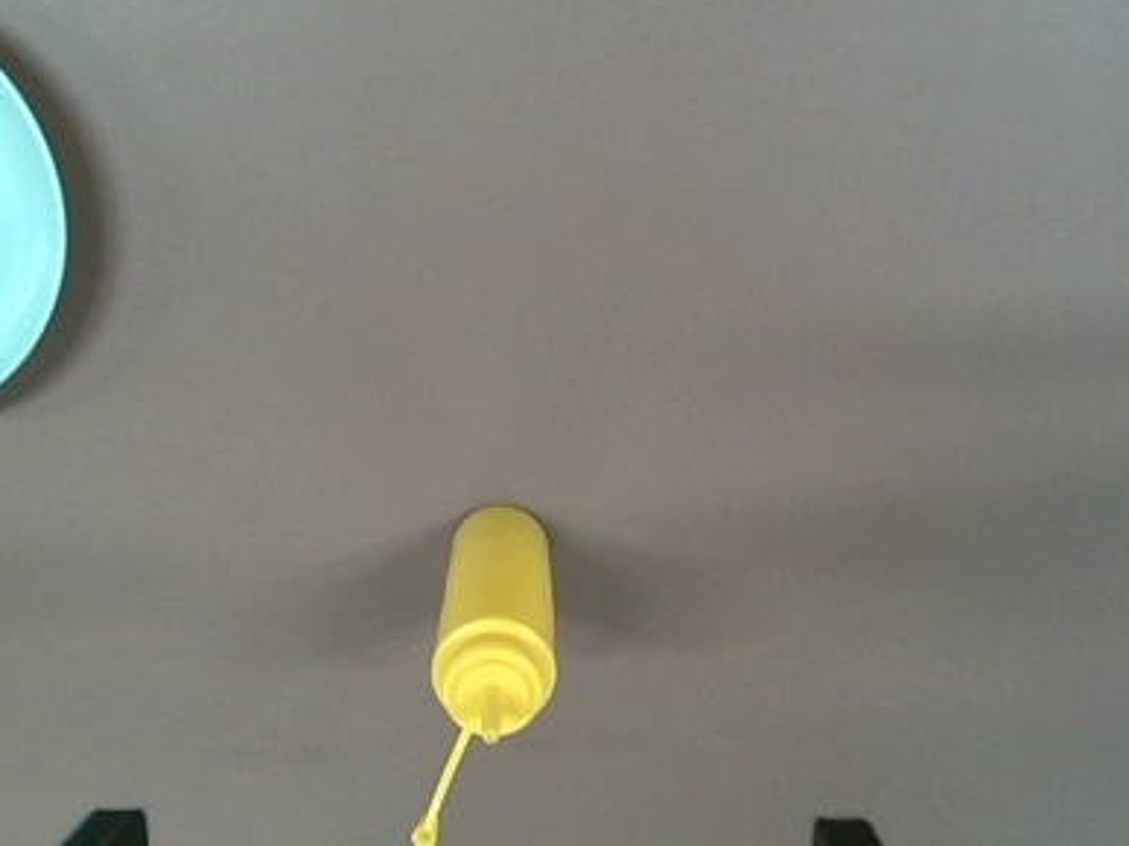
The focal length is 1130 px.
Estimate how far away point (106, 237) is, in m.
0.518
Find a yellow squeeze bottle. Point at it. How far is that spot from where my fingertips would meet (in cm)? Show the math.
Where the fingertips would meet: at (489, 841), depth ≈ 16.4 cm
Yellow squeeze bottle: at (494, 652), depth ≈ 41.5 cm
Forward = object depth - fingertip depth = 41.5 - 16.4 = 25.1 cm
Right of the fingertips ≈ -1.5 cm
Down from the fingertips ≈ 2.1 cm
Distance = √(forward² + right² + down²) = √(25.1² + (-1.5)² + 2.1²) = 25.2 cm
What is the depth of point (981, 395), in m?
0.548
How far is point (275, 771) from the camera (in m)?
0.602
